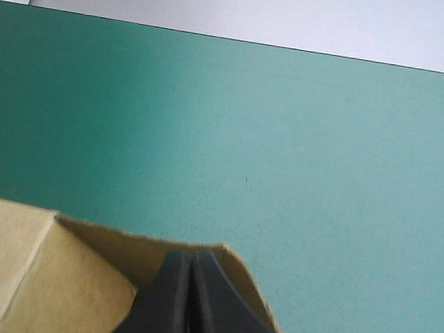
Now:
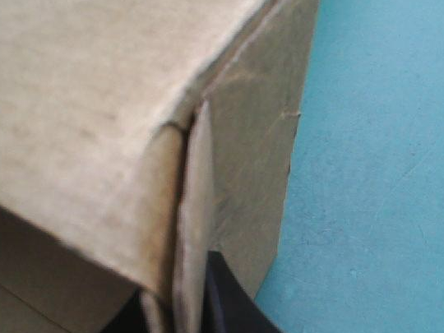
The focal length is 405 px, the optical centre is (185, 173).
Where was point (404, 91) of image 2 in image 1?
[158, 194]
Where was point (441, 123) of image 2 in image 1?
[177, 216]
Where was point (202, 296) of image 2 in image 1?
on the gripper
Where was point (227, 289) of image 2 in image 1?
on the gripper
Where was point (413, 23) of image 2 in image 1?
[167, 138]
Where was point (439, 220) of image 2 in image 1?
hidden
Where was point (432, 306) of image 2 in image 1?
out of view
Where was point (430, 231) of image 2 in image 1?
hidden
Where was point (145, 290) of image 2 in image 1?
on the gripper
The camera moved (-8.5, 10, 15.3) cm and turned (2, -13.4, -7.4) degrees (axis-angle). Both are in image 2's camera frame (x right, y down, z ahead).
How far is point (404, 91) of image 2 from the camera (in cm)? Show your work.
Same point in image 1: (158, 194)
Lens distortion: small
Without the rotation = (158, 194) rotated by (-2, 13.4, 7.4) degrees = (250, 211)
Shift in x = 250 − 404 = -154 px
Pixels from centre = 250 − 185 = 65 px
Depth = (focal length × move right − pixels from centre × move ahead) ÷ shift = (405 × (-8.5) − 65 × 15.3) ÷ (-154) = (-3442.5 − 994.5) ÷ (-154) = -4437 ÷ (-154) = 28.8 cm
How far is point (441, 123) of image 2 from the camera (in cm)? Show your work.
Same point in image 1: (177, 216)
Lens distortion: small
Without the rotation = (177, 216) rotated by (-2, 13.4, 7.4) degrees = (266, 236)
Shift in x = 266 − 441 = -175 px
Pixels from centre = 266 − 185 = 81 px
Depth = (focal length × move right − pixels from centre × move ahead) ÷ shift = (405 × (-8.5) − 81 × 15.3) ÷ (-175) = (-3442.5 − 1239.3) ÷ (-175) = -4681.8 ÷ (-175) = 26.8 cm
